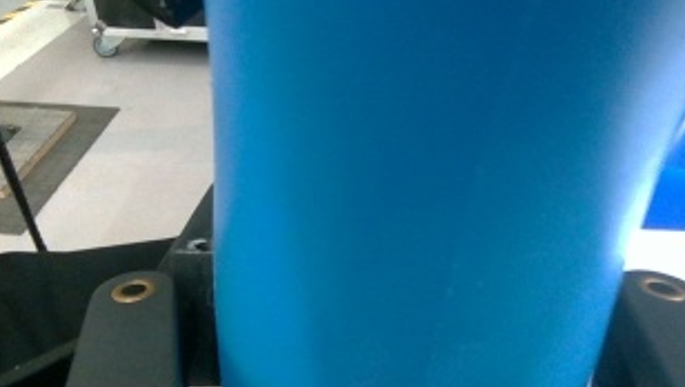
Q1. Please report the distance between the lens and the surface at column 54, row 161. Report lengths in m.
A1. 1.438

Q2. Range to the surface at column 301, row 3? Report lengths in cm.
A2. 4.3

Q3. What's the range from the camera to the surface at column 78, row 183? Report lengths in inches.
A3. 53.7

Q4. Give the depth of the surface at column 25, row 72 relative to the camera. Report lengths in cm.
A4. 187.9

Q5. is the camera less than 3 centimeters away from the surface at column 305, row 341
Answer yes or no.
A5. No

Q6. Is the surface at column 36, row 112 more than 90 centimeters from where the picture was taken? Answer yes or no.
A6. Yes

